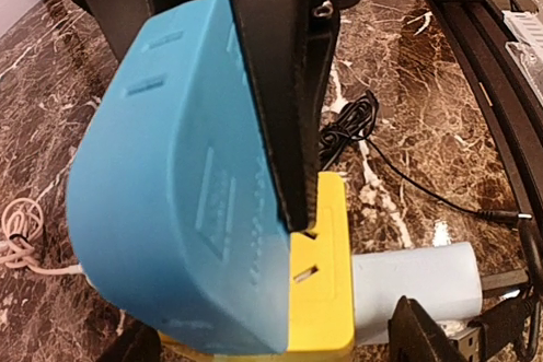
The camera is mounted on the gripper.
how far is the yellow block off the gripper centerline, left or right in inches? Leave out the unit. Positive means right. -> 0.7
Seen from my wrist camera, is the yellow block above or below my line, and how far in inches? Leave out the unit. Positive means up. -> 0.3
